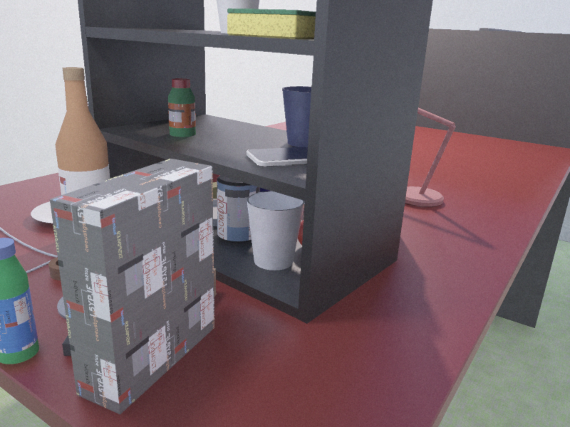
Prompt: Is the box at (135,276) farther from the camera than the bottle at (182,109)?
Response: No.

Prompt: farther from camera: the can at (234,209) or the point at (154,275)?
Response: The can at (234,209).

Prompt: Is the cup at (274,228) in front of the point at (13,287), as seen from the camera?
Response: No.

Prompt: Determine the additional camera distance of the point at (222,207) over the point at (279,393). [centimetres]
Response: 30.4 centimetres.

Prompt: Is the point at (69,250) less than 30 centimetres out from the lens?
Response: No.

